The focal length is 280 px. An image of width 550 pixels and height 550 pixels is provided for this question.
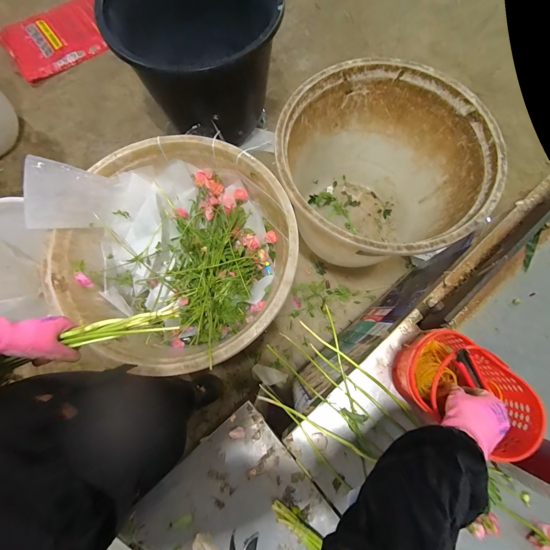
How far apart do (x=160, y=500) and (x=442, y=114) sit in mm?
1417

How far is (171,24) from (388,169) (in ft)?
4.04

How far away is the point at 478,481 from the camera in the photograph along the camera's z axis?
305mm

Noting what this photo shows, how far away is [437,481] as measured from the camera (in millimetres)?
292

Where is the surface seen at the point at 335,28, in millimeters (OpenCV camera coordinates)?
(420, -1706, 1917)

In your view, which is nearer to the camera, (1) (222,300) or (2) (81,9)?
(1) (222,300)

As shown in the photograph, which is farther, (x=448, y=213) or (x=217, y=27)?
(x=217, y=27)

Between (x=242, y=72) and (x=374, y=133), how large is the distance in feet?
2.06

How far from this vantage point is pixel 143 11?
1.21 meters

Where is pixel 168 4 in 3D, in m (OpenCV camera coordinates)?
(-0.469, -1.196, 1.222)

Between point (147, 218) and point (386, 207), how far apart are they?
3.847ft

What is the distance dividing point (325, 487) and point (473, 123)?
3.956 feet

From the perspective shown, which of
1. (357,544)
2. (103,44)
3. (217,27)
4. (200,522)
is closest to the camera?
(357,544)

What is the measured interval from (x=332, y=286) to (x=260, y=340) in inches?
16.99

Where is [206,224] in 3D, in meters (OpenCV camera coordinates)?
(-0.275, -0.203, 1.106)

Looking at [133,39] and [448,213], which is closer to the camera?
[448,213]

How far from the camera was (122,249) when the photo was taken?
101.4 cm

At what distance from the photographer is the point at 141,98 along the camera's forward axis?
67.36 inches

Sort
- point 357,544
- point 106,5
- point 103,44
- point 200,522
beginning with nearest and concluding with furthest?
point 357,544
point 200,522
point 106,5
point 103,44

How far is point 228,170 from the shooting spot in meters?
0.96

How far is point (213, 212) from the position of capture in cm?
104.7

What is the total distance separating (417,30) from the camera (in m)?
1.92

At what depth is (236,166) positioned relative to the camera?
0.93 metres
